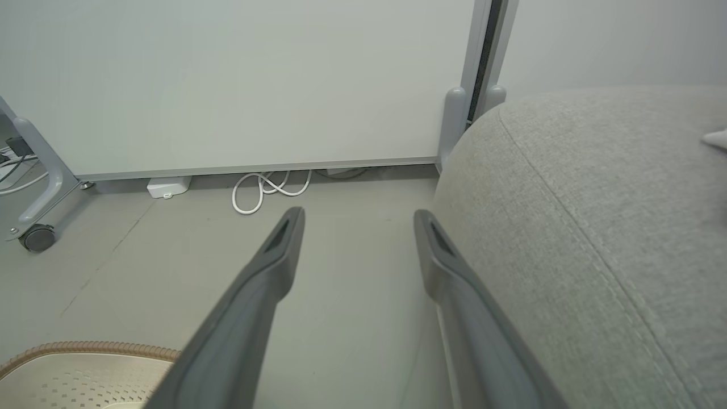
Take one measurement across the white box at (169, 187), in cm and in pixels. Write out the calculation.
True span ≈ 10.1 cm
Edges: (147, 189), (188, 186)
Span in the image = √((188 − 147)² + (189 − 186)²) = 41 px
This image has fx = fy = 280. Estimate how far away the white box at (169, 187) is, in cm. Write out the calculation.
Distance = focal length × true span / span in the image = 280 × 10.1 / 41 = 69.0 cm
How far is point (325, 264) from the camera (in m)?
0.549
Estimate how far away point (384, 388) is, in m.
0.385
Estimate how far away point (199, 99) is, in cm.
56.1
